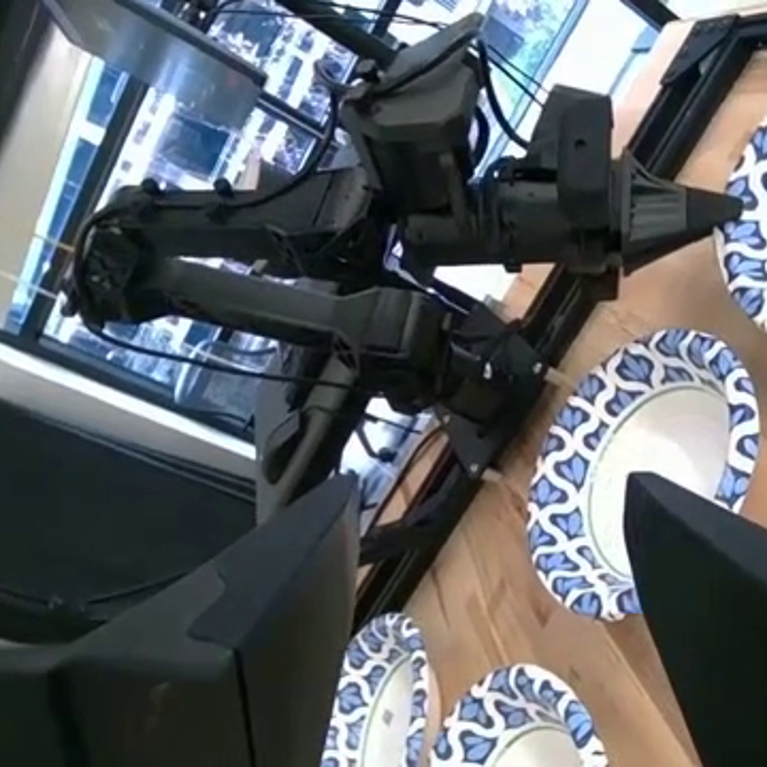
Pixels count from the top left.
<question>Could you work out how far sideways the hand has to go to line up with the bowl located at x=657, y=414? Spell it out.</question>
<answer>fourteen centimetres right</answer>
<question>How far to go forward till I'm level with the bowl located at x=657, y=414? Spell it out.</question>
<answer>thirty-three centimetres</answer>
